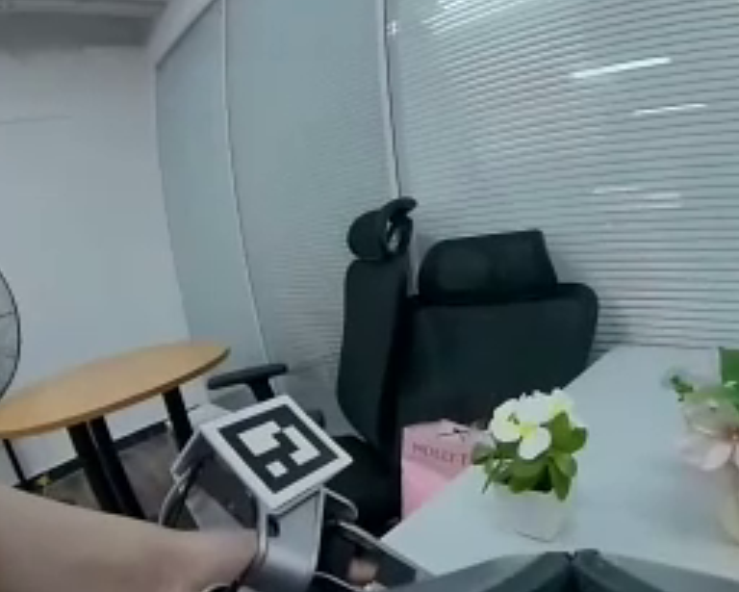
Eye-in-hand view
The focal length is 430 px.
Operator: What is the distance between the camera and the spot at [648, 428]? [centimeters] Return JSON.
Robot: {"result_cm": 50.5}
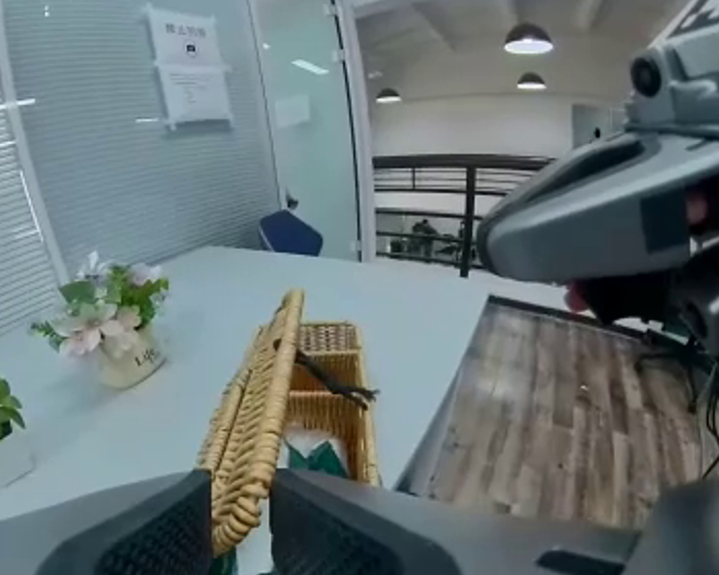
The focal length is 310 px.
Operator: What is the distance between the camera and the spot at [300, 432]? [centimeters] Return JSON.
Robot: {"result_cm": 28.3}
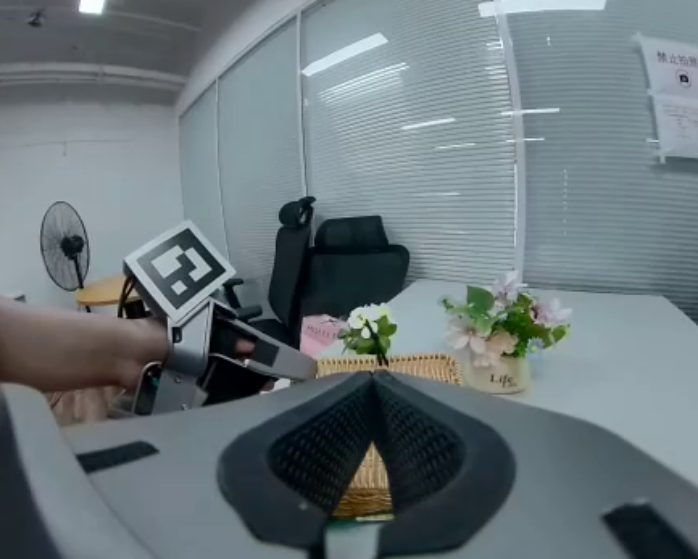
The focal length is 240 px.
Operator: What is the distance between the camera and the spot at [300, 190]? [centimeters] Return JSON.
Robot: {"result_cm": 136.3}
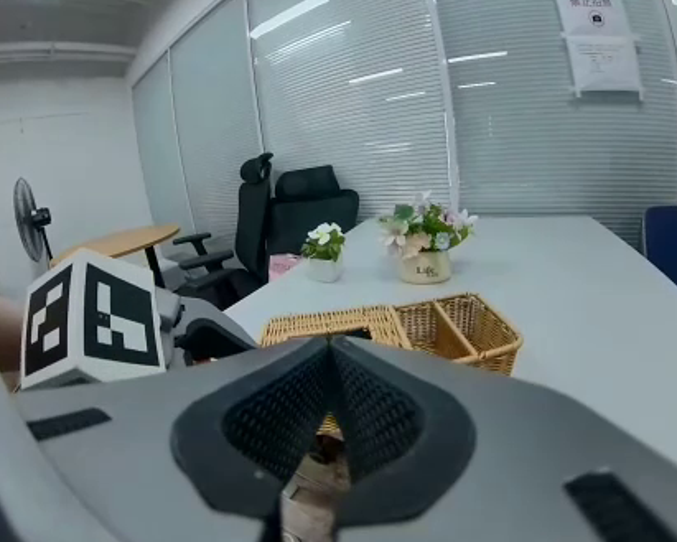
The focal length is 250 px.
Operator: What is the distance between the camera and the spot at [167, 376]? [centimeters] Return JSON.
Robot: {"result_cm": 7.2}
